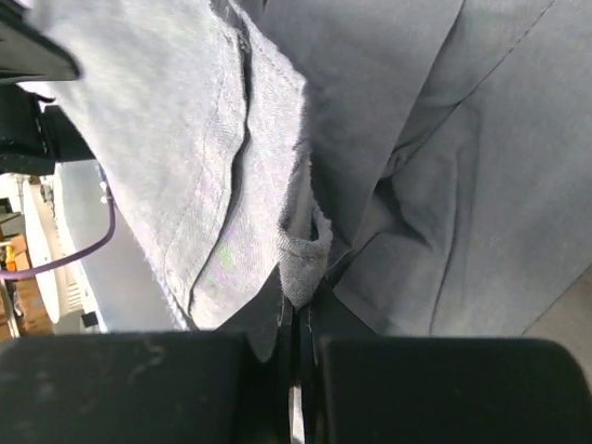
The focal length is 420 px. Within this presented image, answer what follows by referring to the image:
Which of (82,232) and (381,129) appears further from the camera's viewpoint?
(82,232)

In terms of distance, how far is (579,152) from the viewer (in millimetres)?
126

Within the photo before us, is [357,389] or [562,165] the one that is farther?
[562,165]

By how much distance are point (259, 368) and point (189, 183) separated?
191 millimetres

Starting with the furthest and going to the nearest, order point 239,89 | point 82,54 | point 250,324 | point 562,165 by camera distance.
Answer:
point 82,54 → point 239,89 → point 562,165 → point 250,324

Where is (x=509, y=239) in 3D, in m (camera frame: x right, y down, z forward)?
(0.076, 0.006, 0.148)

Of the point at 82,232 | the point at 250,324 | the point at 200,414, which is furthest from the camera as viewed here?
the point at 82,232

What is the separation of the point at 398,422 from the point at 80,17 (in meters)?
0.240

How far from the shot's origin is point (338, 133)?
6.97 inches

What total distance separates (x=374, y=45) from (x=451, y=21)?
0.090ft

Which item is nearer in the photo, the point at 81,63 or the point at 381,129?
the point at 381,129

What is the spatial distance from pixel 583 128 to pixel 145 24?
0.188 m

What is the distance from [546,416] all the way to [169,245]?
0.762 ft

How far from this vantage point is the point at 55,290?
1.052 meters

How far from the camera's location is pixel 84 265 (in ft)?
2.632

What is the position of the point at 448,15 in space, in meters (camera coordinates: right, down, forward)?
(0.051, -0.069, 0.139)

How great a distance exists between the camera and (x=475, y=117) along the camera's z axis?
0.484 ft

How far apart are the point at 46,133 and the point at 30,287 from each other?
3.456m

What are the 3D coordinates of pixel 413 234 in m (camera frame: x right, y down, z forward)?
(0.049, 0.005, 0.176)

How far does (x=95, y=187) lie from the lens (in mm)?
628

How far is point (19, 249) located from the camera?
3.446 meters

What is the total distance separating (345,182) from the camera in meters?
0.185

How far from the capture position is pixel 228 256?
8.60 inches
